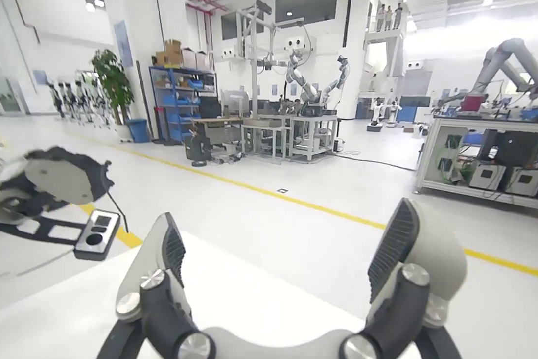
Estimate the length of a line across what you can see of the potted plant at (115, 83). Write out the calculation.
Real size ≈ 49.8 cm
Edge pixels: (103, 89), (127, 79)
Apparent size = √((127 - 103)² + (89 - 79)²) = 26 px
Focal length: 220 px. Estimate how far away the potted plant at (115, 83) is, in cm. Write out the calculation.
Depth = focal length × real size / apparent size = 220 × 49.8 / 26 = 421.4 cm
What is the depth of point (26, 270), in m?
1.42
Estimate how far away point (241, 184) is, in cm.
295.1
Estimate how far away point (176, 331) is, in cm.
6.3
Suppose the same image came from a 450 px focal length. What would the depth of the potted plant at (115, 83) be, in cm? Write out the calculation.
Depth = focal length × real size / apparent size = 450 × 49.8 / 26 = 861.9 cm
